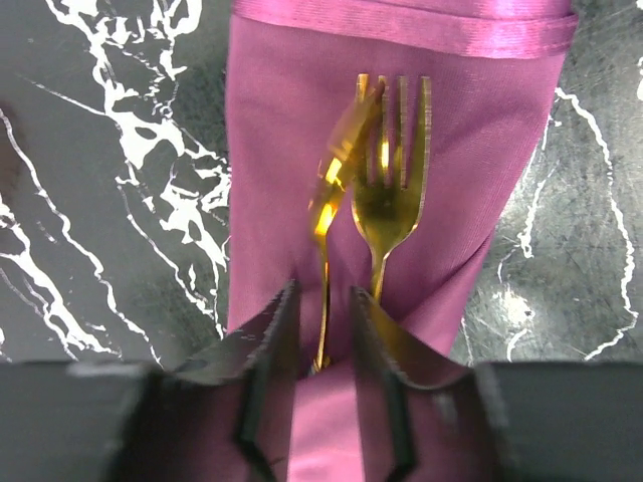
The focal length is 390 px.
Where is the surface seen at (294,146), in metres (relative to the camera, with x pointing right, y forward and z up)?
(-0.010, 0.123, 0.031)

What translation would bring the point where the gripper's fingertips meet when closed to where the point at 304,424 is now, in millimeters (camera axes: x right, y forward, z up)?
(-6, 0, -49)

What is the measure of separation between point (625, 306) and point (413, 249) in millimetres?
82

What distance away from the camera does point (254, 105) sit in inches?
4.74

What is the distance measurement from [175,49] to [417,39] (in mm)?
88

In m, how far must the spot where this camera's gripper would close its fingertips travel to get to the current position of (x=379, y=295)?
0.026

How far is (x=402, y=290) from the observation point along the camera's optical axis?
0.132m

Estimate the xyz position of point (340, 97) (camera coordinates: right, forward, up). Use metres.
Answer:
(0.004, 0.114, 0.043)

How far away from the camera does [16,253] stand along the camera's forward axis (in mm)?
195

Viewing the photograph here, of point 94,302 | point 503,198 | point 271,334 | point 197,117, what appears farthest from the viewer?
point 94,302

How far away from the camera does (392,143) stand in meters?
0.116

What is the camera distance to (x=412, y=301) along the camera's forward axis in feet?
0.437

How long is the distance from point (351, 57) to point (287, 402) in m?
0.100

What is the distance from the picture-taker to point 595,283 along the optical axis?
0.138m

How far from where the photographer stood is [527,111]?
0.346ft

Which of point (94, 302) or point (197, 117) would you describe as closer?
point (197, 117)

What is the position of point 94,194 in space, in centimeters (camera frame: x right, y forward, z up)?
(-10.1, 17.0, 2.2)

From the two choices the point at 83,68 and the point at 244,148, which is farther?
the point at 83,68

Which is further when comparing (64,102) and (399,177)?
(64,102)

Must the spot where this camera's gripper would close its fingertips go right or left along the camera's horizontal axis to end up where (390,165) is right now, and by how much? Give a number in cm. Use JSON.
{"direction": "right", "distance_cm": 2.1}

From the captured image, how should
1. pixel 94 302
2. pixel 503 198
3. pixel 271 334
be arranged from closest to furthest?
pixel 271 334 < pixel 503 198 < pixel 94 302

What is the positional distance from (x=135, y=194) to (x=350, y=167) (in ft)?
0.326

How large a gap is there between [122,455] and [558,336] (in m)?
0.158

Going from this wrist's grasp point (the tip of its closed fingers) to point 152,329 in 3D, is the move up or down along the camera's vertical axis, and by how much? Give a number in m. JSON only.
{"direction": "down", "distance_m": 0.022}

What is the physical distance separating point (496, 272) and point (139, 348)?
174 millimetres

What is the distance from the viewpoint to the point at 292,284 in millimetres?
141

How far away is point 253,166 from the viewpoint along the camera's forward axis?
0.128 m
